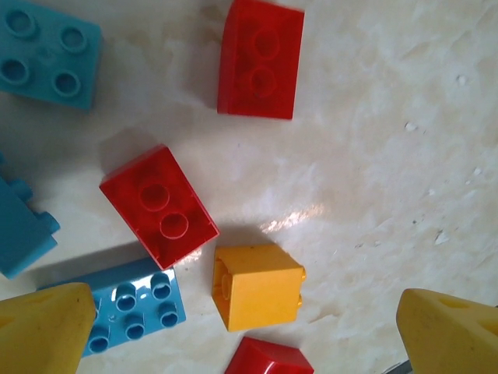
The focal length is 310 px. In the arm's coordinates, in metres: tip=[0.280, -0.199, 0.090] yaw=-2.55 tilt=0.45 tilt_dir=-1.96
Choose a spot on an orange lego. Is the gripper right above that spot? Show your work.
Orange lego: pixel (258, 280)
Going straight down, the gripper lands at: (202, 240)
Gap right in the image: about 0.024 m
Gap up in the image: about -0.021 m
Image right, in the arm's axes = (cos(yaw), sin(yaw)) = (cos(-2.55), sin(-2.55)) = (-0.830, -0.558)
Image up, in the arm's axes = (-sin(yaw), cos(yaw)) = (0.558, -0.830)
Move = gap right * image right + gap up * image up = 0.024 * (-0.830, -0.558) + (-0.021) * (0.558, -0.830) = (-0.032, 0.004) m
New position = tip + move = (0.280, -0.199) + (-0.032, 0.004) = (0.248, -0.195) m
Distance to move = sqrt((-0.032)^2 + 0.004^2) = 0.032 m
Lined up (within 0.02 m)? 0.032 >= 0.02, so no
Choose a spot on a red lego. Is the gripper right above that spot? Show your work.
Red lego: pixel (149, 191)
Going straight down, the gripper lands at: (202, 240)
Gap right in the image: about -0.023 m
Gap up in the image: about 0.025 m
Image right, in the arm's axes = (cos(yaw), sin(yaw)) = (cos(-2.55), sin(-2.55)) = (-0.830, -0.558)
Image up, in the arm's axes = (-sin(yaw), cos(yaw)) = (0.558, -0.830)
Move = gap right * image right + gap up * image up = -0.023 * (-0.830, -0.558) + 0.025 * (0.558, -0.830) = (0.033, -0.008) m
New position = tip + move = (0.280, -0.199) + (0.033, -0.008) = (0.313, -0.207) m
Distance to move = sqrt(0.033^2 + (-0.008)^2) = 0.034 m
Lined up (within 0.02 m)? 0.034 >= 0.02, so no
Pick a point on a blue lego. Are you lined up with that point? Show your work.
Blue lego: pixel (49, 47)
Going straight down, the gripper lands at: (202, 240)
Gap right in the image: about -0.055 m
Gap up in the image: about 0.080 m
Image right, in the arm's axes = (cos(yaw), sin(yaw)) = (cos(-2.55), sin(-2.55)) = (-0.830, -0.558)
Image up, in the arm's axes = (-sin(yaw), cos(yaw)) = (0.558, -0.830)
Move = gap right * image right + gap up * image up = -0.055 * (-0.830, -0.558) + 0.080 * (0.558, -0.830) = (0.090, -0.036) m
New position = tip + move = (0.280, -0.199) + (0.090, -0.036) = (0.370, -0.235) m
Distance to move = sqrt(0.090^2 + (-0.036)^2) = 0.097 m
Lined up (within 0.02 m)? 0.097 >= 0.02, so no
